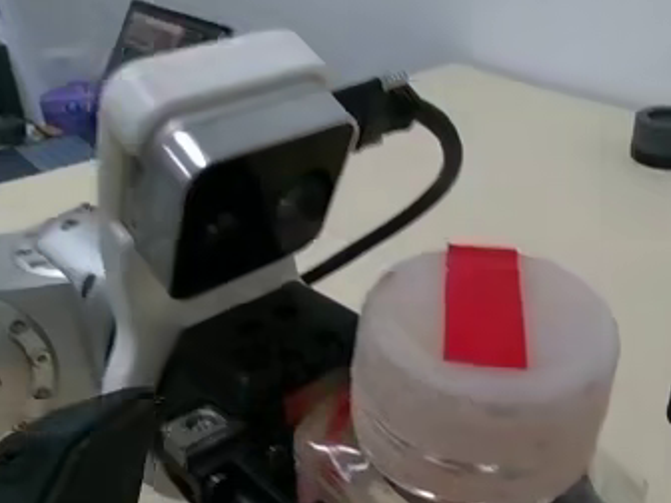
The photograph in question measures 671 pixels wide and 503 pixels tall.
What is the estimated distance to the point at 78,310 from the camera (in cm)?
22.6

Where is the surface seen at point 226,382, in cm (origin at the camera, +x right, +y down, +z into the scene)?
(-2.4, 3.0, 17.5)

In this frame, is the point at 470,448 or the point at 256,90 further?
the point at 256,90

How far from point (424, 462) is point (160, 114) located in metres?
0.083

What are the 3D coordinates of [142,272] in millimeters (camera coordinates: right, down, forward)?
(-43, 5, 177)

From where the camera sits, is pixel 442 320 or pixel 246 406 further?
pixel 246 406

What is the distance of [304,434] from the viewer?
153 mm

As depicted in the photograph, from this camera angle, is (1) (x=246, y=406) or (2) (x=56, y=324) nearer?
(1) (x=246, y=406)

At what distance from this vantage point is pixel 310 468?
14.6cm

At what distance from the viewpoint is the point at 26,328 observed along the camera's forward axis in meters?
0.220

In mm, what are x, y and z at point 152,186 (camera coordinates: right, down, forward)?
(-36, -13, 158)

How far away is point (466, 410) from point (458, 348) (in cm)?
1.0

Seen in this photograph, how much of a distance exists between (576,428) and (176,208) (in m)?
0.085

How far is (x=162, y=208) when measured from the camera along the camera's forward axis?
0.158m

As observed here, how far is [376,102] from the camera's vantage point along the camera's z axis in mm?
200

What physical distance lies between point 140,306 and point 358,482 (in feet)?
0.241

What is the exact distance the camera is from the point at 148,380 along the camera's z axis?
0.195 metres

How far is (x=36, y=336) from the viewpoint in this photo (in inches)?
8.73

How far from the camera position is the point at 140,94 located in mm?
155

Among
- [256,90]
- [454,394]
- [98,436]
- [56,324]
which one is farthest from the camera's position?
[56,324]

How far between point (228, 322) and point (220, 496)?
46 mm

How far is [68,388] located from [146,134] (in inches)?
4.27

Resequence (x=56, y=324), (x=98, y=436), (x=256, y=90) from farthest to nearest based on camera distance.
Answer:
(x=56, y=324) → (x=256, y=90) → (x=98, y=436)
